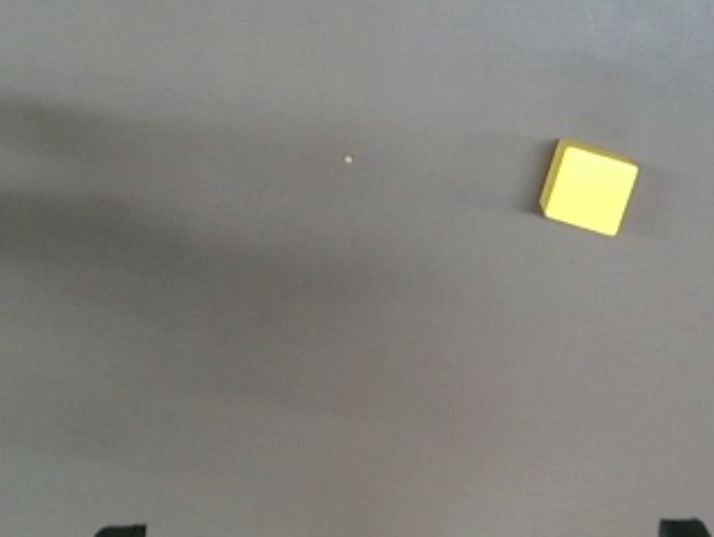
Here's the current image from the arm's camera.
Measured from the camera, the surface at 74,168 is 64.9 cm away.
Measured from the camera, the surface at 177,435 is 69.6 cm away.
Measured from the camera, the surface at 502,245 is 61.9 cm away.
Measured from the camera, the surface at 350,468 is 68.4 cm away.
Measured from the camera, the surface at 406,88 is 59.9 cm away.
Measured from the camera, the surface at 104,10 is 61.4 cm away.
